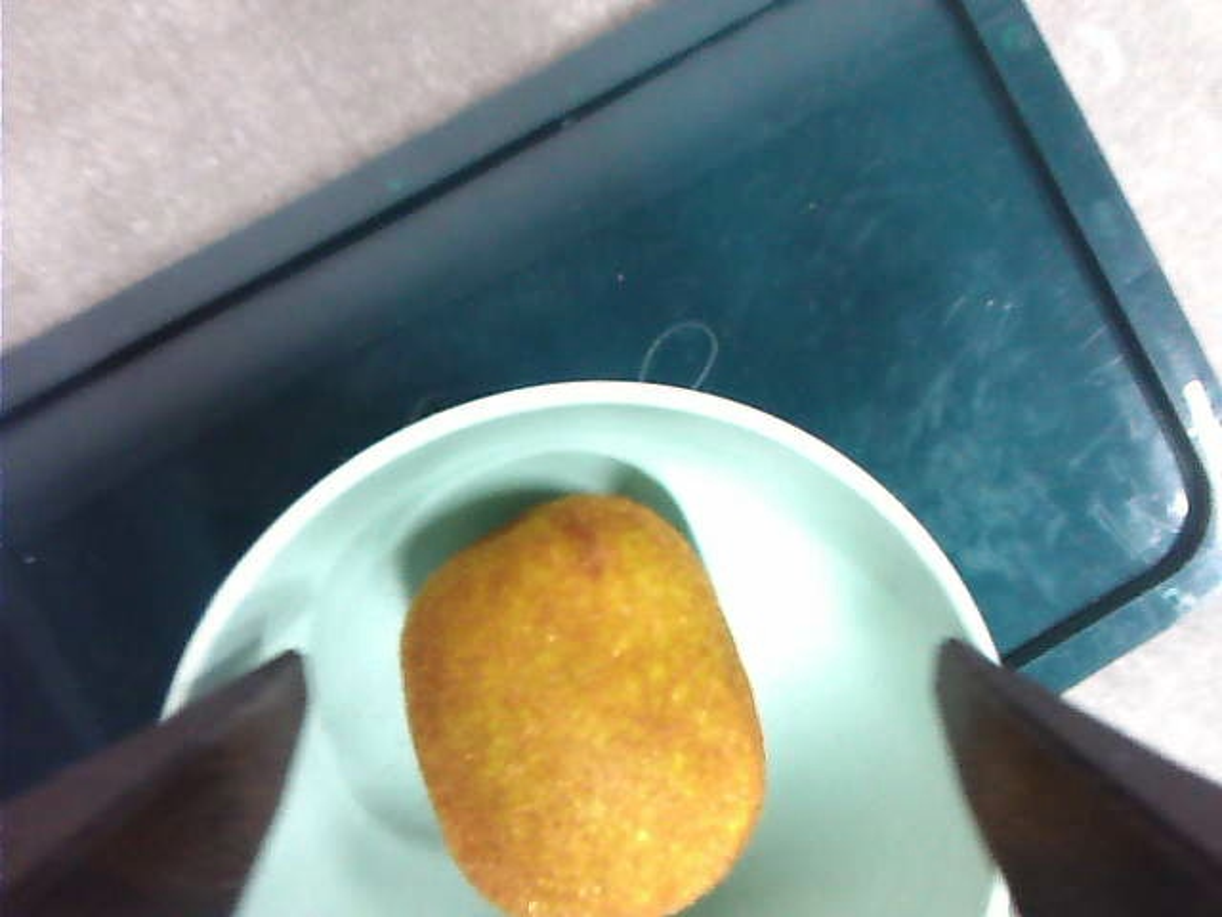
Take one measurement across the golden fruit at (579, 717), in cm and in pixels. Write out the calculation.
Actual size ~ 5.5 cm
Edge pixels: (422, 770), (741, 664)
Size in pixels = sqrt((741 - 422)**2 + (770 - 664)**2) = 336 px
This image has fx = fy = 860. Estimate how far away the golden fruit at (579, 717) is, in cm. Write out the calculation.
Distance = focal length * actual size / size in pixels = 860 * 5.5 / 336 = 14.1 cm
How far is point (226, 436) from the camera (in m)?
0.176
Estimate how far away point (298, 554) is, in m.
0.130
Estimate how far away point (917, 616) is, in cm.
14.1
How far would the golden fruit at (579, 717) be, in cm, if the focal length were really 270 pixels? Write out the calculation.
Distance = focal length * actual size / size in pixels = 270 * 5.5 / 336 = 4.4 cm
